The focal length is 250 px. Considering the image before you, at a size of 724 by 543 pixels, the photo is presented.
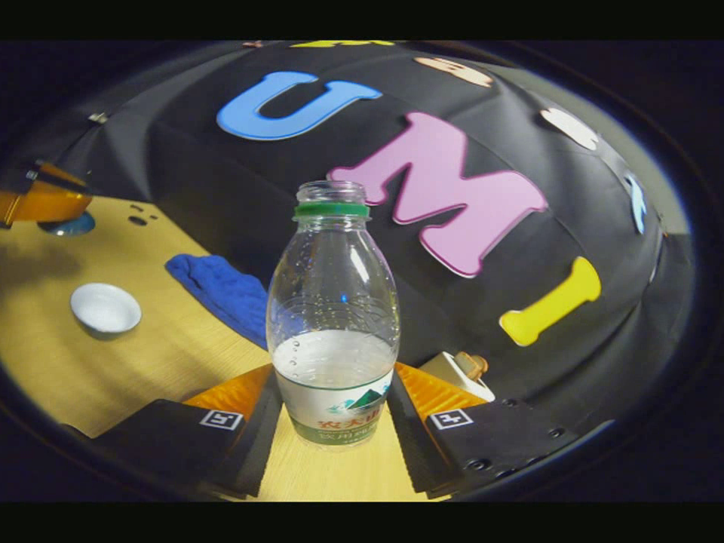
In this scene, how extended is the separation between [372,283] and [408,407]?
0.214 ft

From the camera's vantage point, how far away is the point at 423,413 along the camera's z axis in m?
0.086

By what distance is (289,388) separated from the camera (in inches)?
4.05

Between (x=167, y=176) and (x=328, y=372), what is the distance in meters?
0.762

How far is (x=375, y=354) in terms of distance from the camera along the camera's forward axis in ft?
0.339

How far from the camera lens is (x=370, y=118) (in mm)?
506

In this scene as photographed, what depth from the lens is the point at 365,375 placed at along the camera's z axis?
10.1cm

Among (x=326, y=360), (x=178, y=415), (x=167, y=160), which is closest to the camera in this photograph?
(x=178, y=415)

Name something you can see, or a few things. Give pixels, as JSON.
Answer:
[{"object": "white toaster", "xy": [457, 372]}, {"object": "white teacup", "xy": [105, 308]}, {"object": "clear water bottle", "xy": [334, 317]}]

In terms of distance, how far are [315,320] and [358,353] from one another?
0.024 meters

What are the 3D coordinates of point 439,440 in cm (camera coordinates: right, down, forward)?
(2.9, 6.3, 6.2)

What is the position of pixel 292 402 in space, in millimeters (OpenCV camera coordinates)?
(-33, 74, 106)

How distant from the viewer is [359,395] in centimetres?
10.1

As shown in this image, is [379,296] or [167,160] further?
[167,160]

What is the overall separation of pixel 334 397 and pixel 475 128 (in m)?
0.699

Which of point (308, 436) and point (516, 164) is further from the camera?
point (516, 164)

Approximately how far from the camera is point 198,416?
0.060m

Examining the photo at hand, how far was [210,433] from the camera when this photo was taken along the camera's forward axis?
5.3 cm
